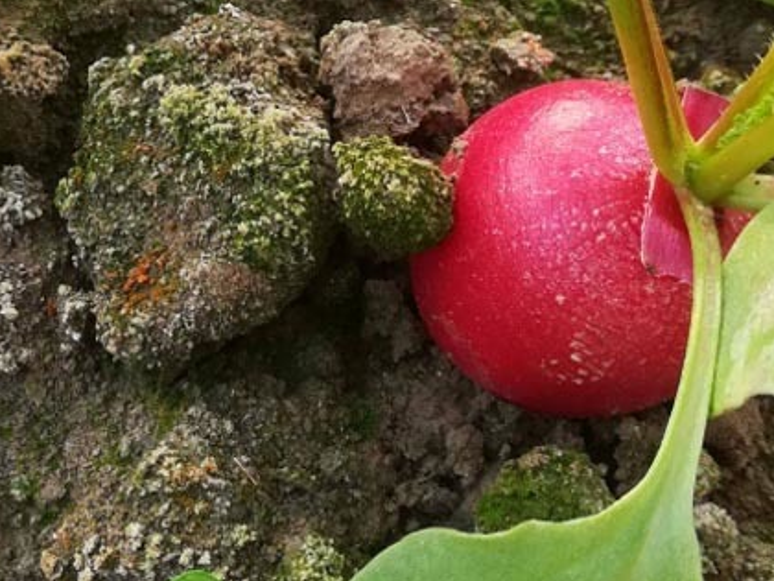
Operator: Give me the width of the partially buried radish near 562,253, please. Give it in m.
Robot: 0.031m.
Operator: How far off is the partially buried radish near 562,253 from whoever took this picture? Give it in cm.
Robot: 19.9cm.
